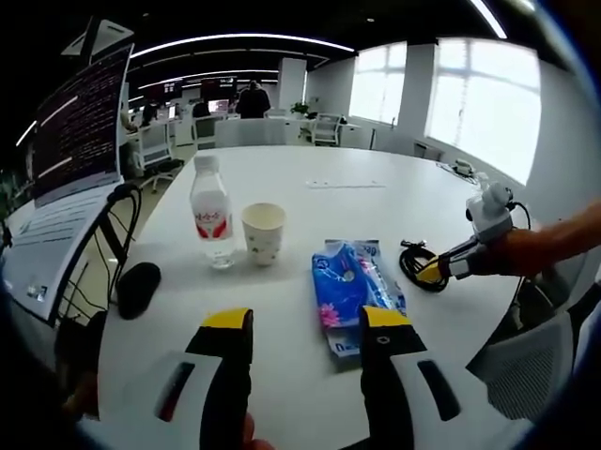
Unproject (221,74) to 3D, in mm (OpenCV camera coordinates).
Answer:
(-2588, -4524, 4358)

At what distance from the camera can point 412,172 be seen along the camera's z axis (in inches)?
35.48

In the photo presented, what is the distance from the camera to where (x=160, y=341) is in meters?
0.162

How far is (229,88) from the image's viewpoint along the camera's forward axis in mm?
2543

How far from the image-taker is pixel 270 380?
0.520ft

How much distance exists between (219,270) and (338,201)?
351 mm

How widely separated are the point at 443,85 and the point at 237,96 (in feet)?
10.708

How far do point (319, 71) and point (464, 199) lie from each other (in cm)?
639.7

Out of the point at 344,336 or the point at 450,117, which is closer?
the point at 344,336

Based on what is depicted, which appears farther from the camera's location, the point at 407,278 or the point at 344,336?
the point at 407,278

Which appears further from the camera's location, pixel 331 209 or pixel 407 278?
pixel 331 209

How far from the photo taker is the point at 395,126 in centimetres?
288.0

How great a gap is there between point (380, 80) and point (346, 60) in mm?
1588

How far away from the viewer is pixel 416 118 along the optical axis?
2429 millimetres

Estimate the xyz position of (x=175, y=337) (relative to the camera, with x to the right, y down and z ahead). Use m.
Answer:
(-0.162, 0.141, 0.175)

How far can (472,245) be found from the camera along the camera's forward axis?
0.759 feet

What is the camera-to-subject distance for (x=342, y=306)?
22.3 cm
